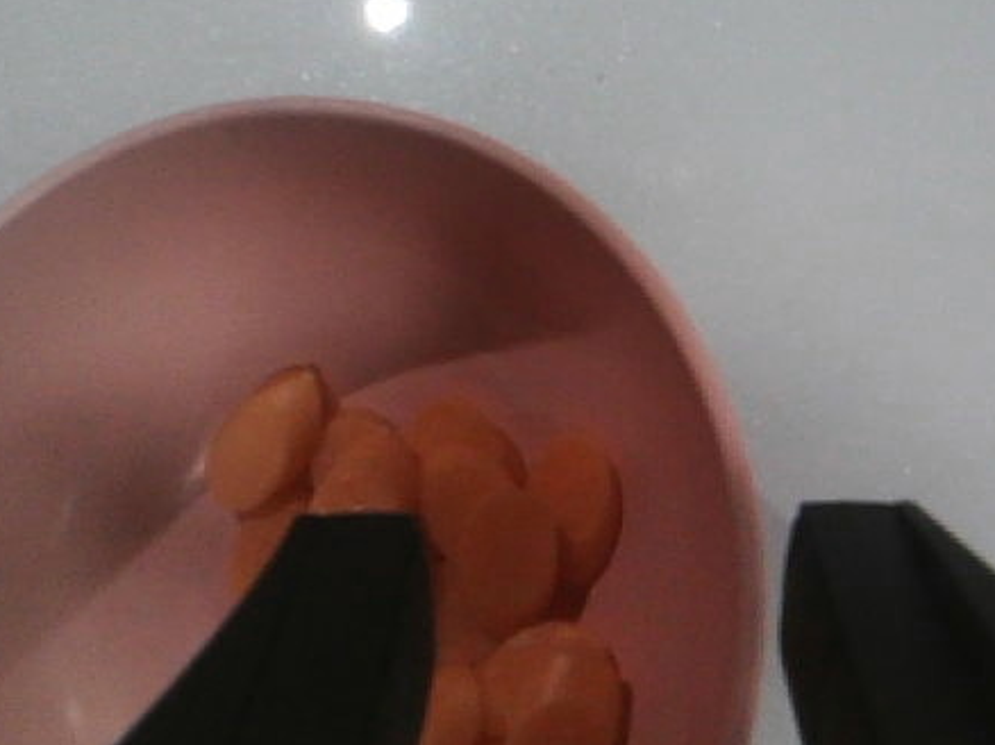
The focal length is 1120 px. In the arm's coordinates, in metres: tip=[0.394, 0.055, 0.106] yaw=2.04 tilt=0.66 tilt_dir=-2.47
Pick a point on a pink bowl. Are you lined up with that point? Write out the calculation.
Pink bowl: pixel (44, 580)
Going straight down, the gripper lands at: (665, 600)
Gap right in the picture ~ -0.109 m
Gap up in the picture ~ 0.007 m
Picture right, in the arm's axes = (cos(yaw), sin(yaw)) = (cos(2.04), sin(2.04)) = (-0.452, 0.892)
Picture up, in the arm's axes = (-sin(yaw), cos(yaw)) = (-0.892, -0.452)
Move = gap right * picture right + gap up * picture up = -0.109 * (-0.452, 0.892) + 0.007 * (-0.892, -0.452) = (0.043, -0.100) m
Target = tip + move = (0.394, 0.055) + (0.043, -0.100) = (0.437, -0.045) m
Length of the move = sqrt(0.043**2 + (-0.100)**2) = 0.109 m
Lined up (within 0.02 m)? 0.109 >= 0.02, so no
